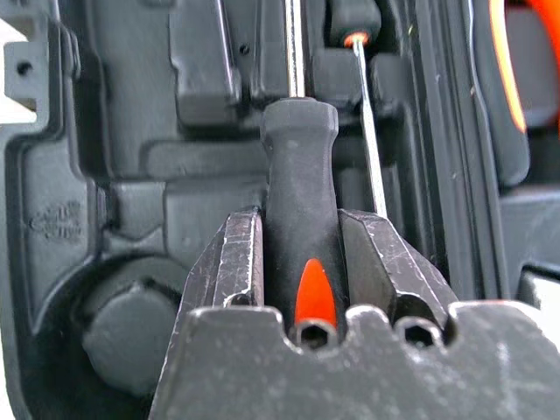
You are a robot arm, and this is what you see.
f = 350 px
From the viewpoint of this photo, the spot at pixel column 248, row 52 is 12.3 centimetres away.
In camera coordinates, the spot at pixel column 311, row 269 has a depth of 8.2 centimetres.
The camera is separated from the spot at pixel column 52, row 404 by 9.7 centimetres.
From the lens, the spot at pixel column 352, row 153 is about 12.6 centimetres away.
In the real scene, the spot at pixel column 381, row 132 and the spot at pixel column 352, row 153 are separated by 1.4 centimetres, point to point.
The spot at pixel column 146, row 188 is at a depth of 11.6 centimetres.
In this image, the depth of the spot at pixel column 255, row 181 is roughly 11.4 centimetres.
